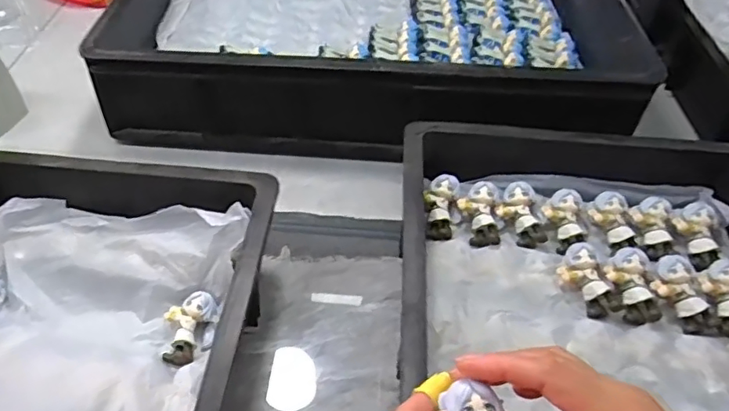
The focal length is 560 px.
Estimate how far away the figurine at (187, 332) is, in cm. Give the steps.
Opposite edges: (206, 291), (164, 362)
Actual size ≈ 6.9 cm
Apparent size = √((206 - 164)² + (362 - 291)²) = 82 px
Depth = focal length · actual size / apparent size = 560 · 6.9 / 82 = 47.1 cm
